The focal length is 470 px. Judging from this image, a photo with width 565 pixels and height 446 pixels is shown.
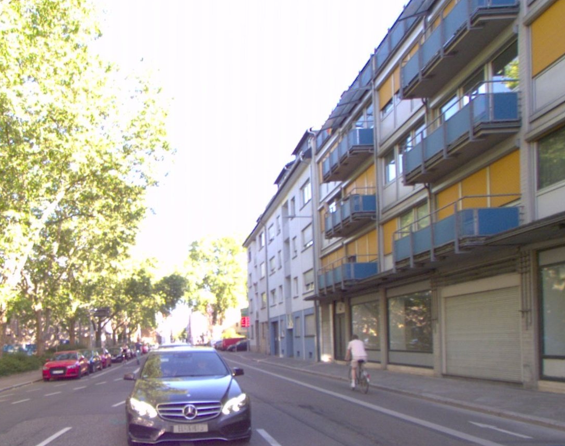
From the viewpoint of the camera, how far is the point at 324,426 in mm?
8886

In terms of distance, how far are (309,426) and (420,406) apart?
4.10 metres

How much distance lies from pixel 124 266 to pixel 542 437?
122 ft

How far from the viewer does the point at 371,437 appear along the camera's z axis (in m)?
7.92

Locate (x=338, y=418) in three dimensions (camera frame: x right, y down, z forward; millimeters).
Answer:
(1196, 4075, 9938)

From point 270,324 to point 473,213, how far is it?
31499 millimetres

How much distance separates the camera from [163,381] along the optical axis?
819 centimetres

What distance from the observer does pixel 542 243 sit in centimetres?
1293

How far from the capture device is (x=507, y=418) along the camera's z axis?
971cm

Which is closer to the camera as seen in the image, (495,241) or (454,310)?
(495,241)

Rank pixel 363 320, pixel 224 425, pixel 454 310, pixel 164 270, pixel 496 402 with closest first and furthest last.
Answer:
1. pixel 224 425
2. pixel 496 402
3. pixel 454 310
4. pixel 363 320
5. pixel 164 270

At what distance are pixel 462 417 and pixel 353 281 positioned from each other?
10.7m

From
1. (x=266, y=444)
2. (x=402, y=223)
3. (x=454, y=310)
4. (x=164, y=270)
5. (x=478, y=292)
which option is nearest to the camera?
(x=266, y=444)

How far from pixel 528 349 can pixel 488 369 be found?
1659 millimetres

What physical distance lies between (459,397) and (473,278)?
4.13 metres

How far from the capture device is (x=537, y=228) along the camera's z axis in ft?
38.5

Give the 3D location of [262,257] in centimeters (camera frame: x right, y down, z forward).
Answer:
(-208, 326, 4694)

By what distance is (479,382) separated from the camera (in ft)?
47.8

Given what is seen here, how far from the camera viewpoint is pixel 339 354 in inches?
1016

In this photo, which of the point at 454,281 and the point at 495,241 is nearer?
the point at 495,241

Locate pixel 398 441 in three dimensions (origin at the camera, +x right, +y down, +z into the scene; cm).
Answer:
(191, 357, 787)

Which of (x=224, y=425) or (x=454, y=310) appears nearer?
(x=224, y=425)

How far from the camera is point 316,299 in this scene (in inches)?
1070
